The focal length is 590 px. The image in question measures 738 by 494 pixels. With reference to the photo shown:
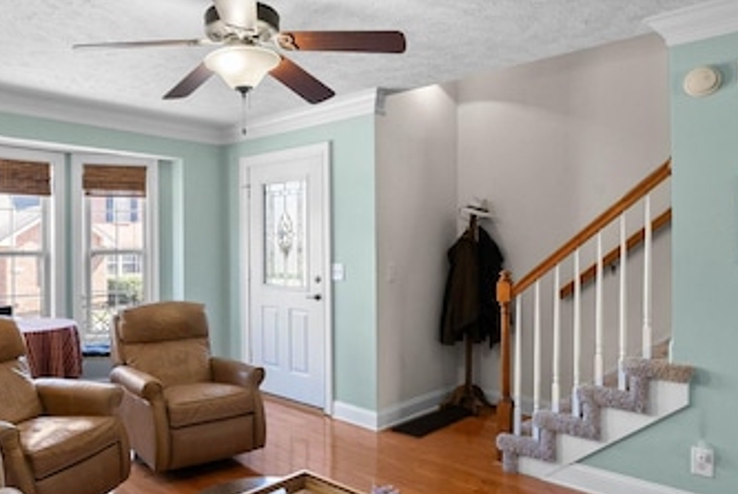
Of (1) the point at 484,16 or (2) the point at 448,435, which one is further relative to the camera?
(2) the point at 448,435

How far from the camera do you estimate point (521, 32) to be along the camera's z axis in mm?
3222

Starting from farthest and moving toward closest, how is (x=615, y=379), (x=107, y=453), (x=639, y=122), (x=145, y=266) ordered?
(x=145, y=266) > (x=639, y=122) > (x=615, y=379) > (x=107, y=453)

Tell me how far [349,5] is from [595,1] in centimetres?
111

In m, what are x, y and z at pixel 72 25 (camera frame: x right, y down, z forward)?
(-1.47, -1.09, 2.75)

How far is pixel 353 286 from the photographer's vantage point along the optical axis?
4465 millimetres

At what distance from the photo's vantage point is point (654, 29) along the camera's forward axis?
3.18m

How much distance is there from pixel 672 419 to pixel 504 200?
2228 millimetres

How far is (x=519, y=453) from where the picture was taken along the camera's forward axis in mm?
3534

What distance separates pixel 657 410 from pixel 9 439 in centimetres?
298

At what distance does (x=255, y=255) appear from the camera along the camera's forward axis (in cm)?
514

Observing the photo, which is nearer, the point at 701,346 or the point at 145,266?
the point at 701,346

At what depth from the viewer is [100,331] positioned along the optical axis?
194 inches

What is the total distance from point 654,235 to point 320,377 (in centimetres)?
250

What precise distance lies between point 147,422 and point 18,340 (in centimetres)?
82

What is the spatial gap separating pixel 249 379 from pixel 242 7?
2.25 meters

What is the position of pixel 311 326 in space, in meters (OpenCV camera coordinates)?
(-0.49, 0.64, 4.73)

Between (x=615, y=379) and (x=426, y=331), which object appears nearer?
(x=615, y=379)

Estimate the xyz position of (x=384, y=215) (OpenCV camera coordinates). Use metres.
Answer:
(0.08, -0.23, 4.41)

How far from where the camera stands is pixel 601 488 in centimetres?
330

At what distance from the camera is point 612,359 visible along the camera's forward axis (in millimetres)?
4524

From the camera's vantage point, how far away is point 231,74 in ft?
7.52

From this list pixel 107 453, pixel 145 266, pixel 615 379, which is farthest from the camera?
pixel 145 266
